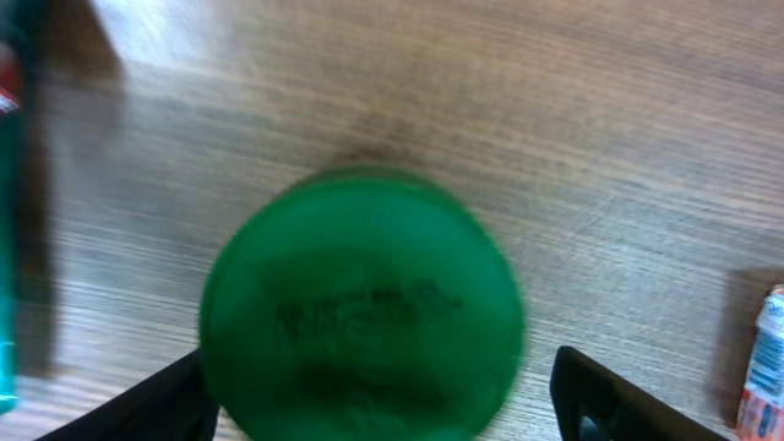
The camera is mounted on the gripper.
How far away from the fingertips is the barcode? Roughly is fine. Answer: 0.18 m
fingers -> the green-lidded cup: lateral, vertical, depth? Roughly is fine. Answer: left 0.00 m, then up 0.02 m, then back 0.01 m
